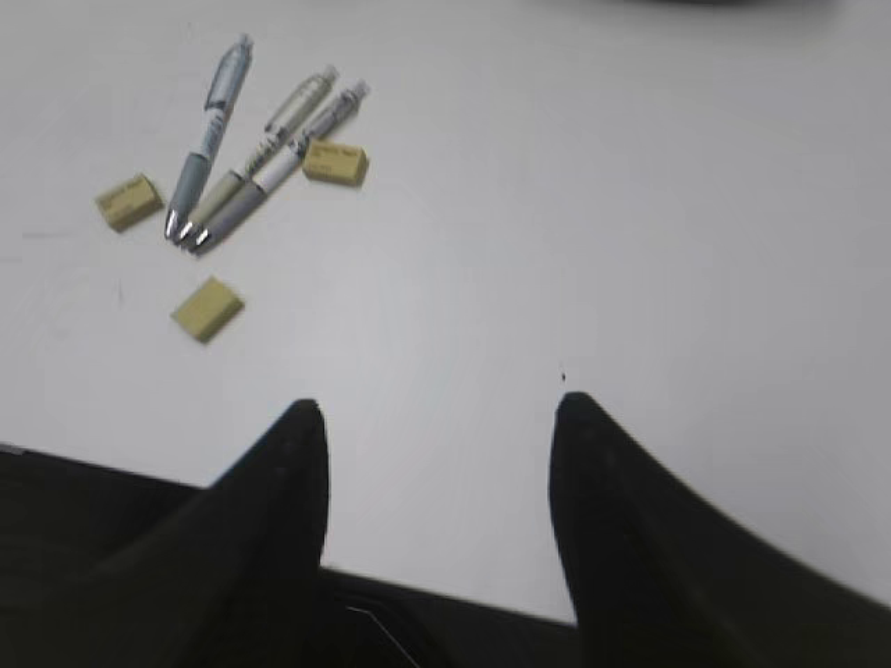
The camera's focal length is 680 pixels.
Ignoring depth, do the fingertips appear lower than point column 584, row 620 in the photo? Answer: No.
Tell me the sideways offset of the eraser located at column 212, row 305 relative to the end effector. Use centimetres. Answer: Approximately 11.7 centimetres to the left.
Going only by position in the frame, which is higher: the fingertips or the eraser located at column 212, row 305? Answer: The eraser located at column 212, row 305 is higher in the frame.
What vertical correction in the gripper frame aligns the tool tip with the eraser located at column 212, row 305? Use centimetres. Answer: You'd move 7.4 centimetres down.
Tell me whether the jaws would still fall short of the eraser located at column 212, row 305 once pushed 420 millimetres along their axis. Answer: No.
